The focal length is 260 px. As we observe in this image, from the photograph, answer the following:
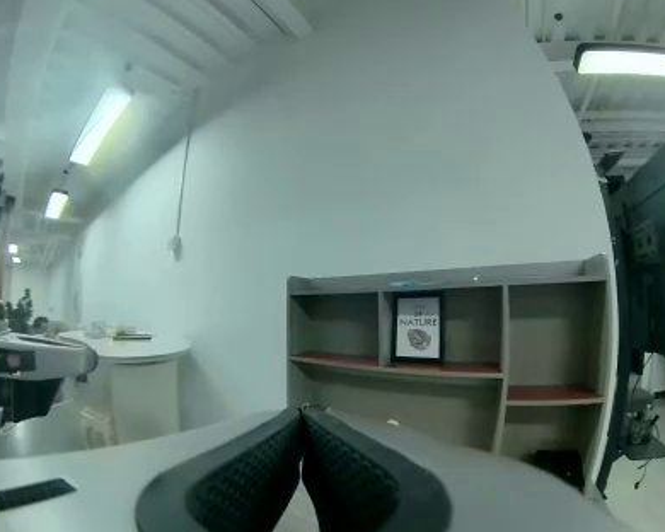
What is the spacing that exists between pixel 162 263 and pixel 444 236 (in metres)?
1.69

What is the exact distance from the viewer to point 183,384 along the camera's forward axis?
1.29 meters

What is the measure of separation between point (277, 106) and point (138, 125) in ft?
5.81

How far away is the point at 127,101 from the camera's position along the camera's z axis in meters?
1.20

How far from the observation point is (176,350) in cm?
91.6

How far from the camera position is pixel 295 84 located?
1.14m

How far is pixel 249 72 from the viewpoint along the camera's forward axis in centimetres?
135.2

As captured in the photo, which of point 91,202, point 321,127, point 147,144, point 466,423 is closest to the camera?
point 466,423

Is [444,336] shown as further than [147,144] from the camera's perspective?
No

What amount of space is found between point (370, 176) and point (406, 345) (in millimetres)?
578

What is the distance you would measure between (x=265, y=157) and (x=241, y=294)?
664 millimetres

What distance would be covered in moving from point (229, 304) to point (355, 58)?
1.28 m

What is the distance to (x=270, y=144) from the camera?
1.15 metres

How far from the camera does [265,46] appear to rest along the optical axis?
1329 millimetres

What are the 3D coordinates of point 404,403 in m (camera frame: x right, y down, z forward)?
(0.233, 0.425, 0.732)

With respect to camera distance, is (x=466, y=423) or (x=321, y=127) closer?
(x=466, y=423)

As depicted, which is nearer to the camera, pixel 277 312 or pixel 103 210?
pixel 277 312

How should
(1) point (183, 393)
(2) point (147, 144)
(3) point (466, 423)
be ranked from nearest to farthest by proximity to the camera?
(3) point (466, 423) < (1) point (183, 393) < (2) point (147, 144)

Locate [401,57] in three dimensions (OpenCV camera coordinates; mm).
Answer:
(296, -850, 883)

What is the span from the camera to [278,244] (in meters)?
1.05

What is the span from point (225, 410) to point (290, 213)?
3.282 feet

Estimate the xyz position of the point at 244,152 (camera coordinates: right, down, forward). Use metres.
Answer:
(-0.452, -0.604, 1.243)

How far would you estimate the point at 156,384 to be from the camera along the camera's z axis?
2.758 ft
